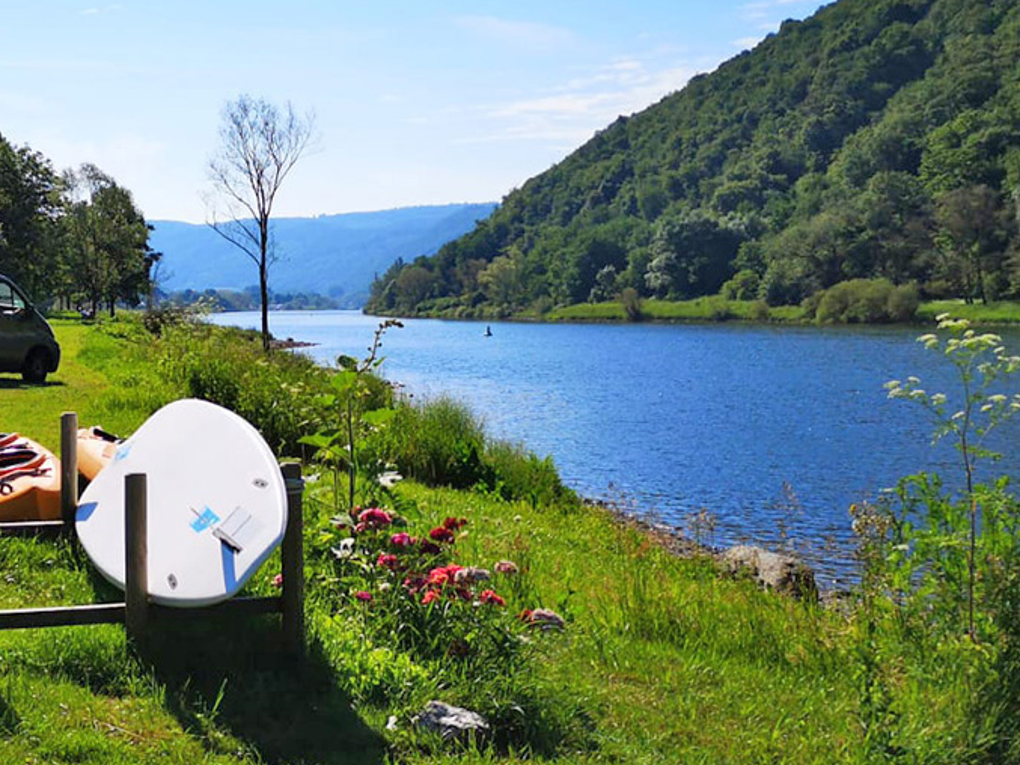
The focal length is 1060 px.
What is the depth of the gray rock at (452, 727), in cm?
529.7
